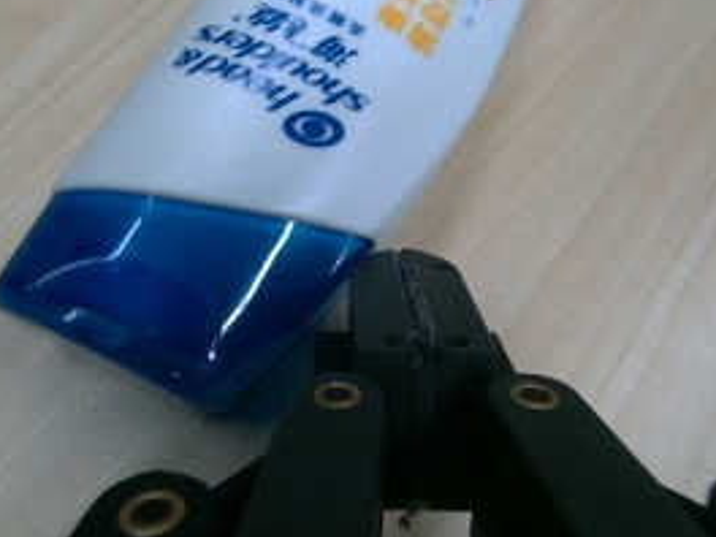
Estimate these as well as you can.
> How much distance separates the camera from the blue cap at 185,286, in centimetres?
It's roughly 10 centimetres from the lens.
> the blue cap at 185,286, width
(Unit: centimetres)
About 3 centimetres, judging by the image.
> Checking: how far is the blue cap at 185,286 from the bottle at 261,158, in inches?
approx 1 inch
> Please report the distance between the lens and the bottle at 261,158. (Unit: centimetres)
About 10 centimetres from the camera.
